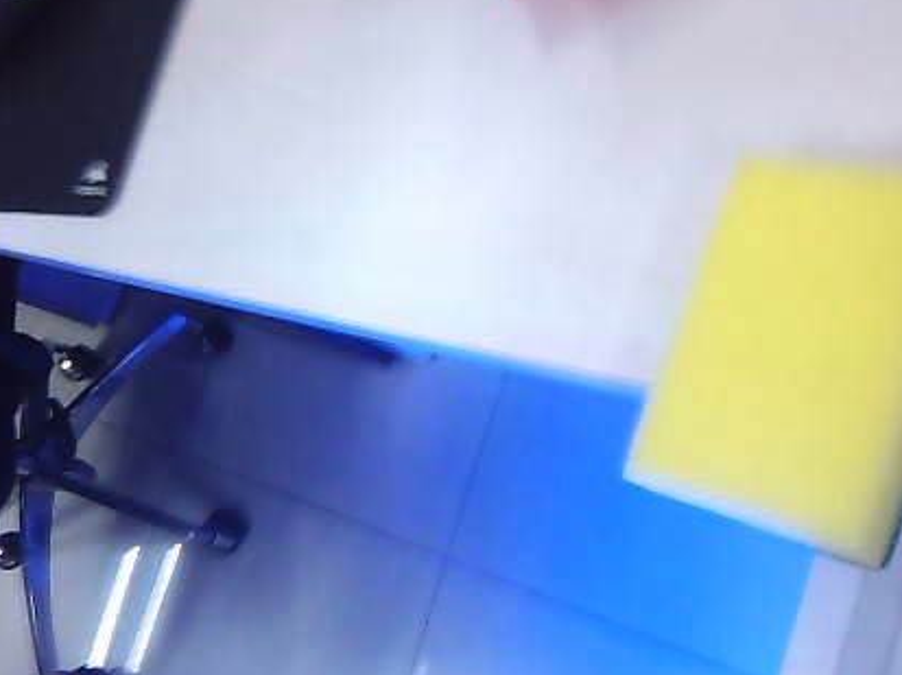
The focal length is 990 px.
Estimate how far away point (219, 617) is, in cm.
138.1
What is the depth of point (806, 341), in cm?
26.7
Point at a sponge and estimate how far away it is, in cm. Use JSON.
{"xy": [789, 413], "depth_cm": 26.4}
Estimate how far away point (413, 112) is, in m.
0.43
